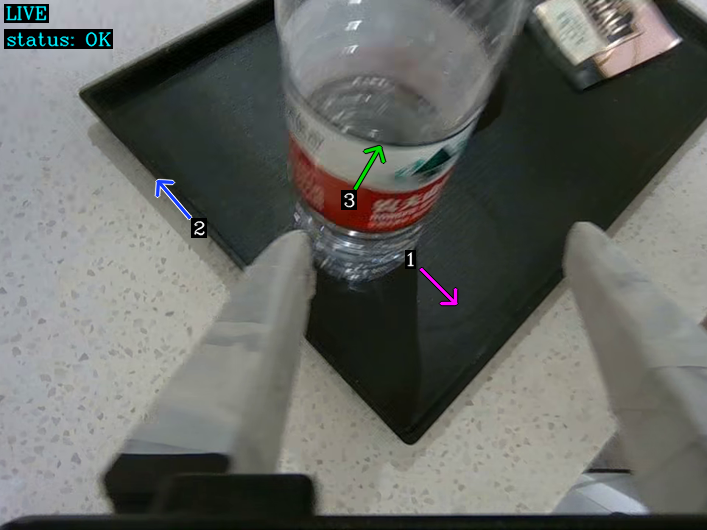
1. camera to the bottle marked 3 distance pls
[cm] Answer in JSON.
{"value_cm": 13.5}
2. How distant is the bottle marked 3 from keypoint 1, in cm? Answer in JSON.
{"value_cm": 12.7}
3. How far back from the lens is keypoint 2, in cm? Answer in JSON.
{"value_cm": 26.4}
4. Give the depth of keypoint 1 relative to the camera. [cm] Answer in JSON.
{"value_cm": 24.0}
